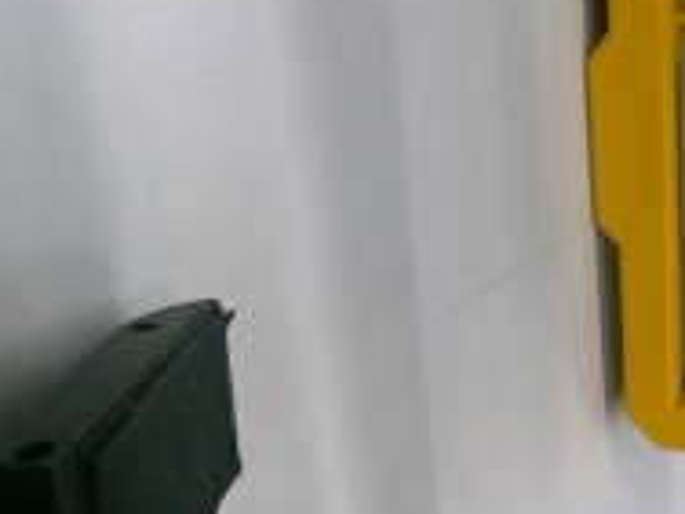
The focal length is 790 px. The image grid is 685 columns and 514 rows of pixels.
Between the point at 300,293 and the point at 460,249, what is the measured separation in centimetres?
5.5

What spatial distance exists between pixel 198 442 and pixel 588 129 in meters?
0.19

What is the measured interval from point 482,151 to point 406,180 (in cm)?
3.4

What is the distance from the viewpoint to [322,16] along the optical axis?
136 mm

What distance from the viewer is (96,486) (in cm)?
6.4

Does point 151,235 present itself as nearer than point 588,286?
Yes

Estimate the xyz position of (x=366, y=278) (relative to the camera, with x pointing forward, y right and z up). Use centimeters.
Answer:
(14.6, 0.5, -0.4)

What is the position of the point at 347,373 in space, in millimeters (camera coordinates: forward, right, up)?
(142, 1, -21)

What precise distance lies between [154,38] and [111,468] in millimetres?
62

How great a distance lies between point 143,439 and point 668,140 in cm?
20.1

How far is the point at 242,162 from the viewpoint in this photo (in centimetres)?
12.1

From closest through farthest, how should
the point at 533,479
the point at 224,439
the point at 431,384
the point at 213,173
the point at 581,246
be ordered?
the point at 224,439
the point at 213,173
the point at 431,384
the point at 533,479
the point at 581,246

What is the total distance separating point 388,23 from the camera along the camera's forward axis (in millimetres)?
152

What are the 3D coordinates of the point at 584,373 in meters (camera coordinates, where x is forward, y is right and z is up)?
(0.244, 0.077, -0.037)

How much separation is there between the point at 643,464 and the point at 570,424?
9.3 cm

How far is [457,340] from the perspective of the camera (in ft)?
0.57

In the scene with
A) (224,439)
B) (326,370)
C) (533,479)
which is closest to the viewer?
(224,439)

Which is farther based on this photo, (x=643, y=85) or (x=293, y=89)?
(x=643, y=85)

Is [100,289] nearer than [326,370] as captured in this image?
Yes

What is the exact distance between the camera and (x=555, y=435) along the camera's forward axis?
0.737 feet

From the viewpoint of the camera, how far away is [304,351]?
0.432 ft

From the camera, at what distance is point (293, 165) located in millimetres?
130

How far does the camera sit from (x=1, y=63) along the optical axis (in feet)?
0.30
